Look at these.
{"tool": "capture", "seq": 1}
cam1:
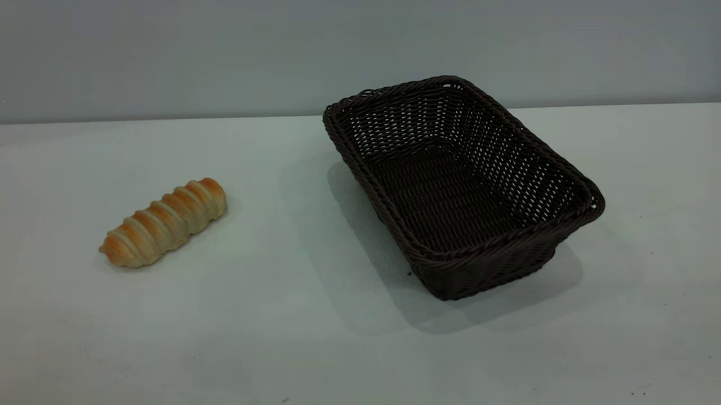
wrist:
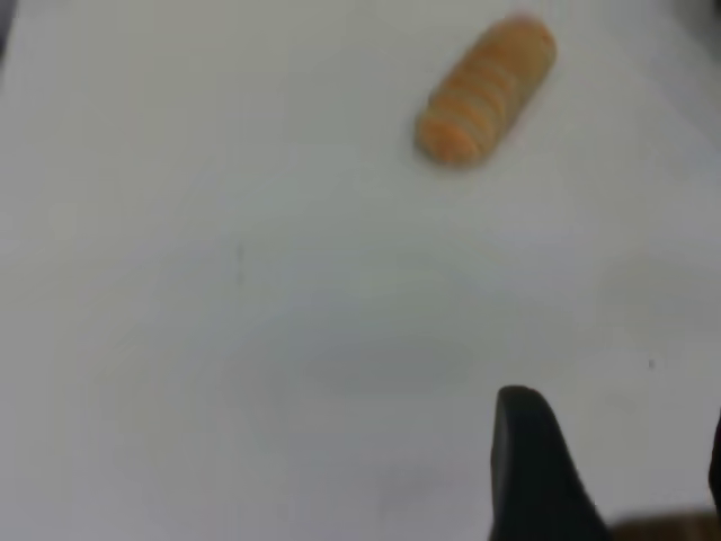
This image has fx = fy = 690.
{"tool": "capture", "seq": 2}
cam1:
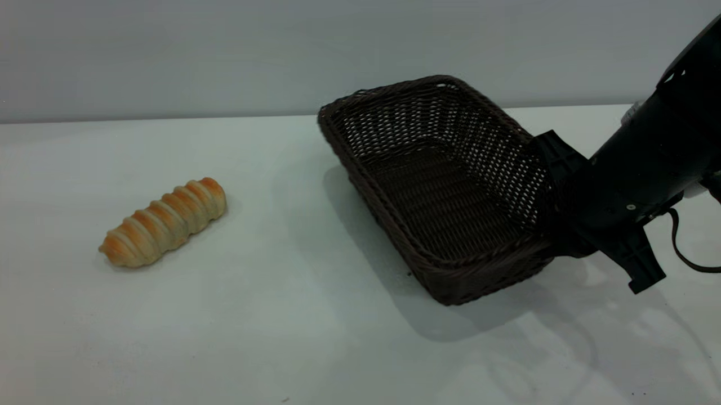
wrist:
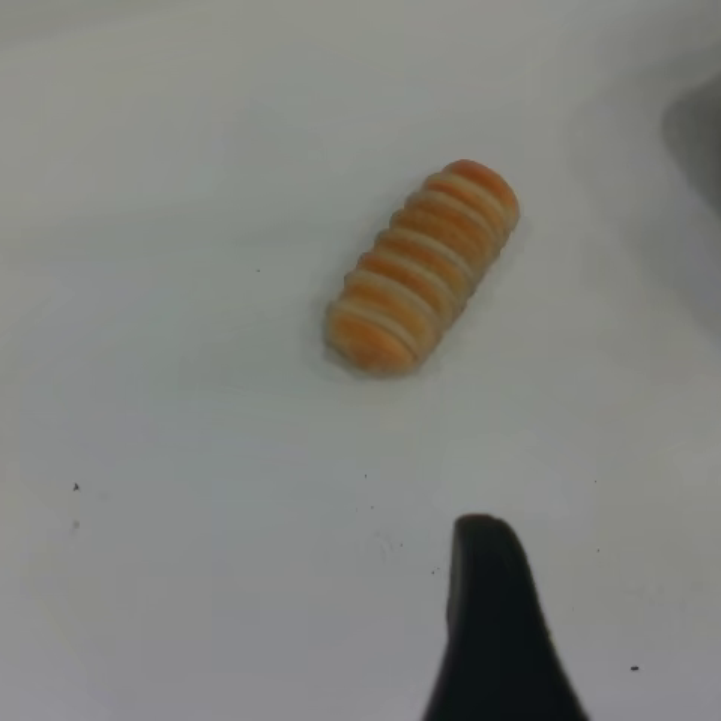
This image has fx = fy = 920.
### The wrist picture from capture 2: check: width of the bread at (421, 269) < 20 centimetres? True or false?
true

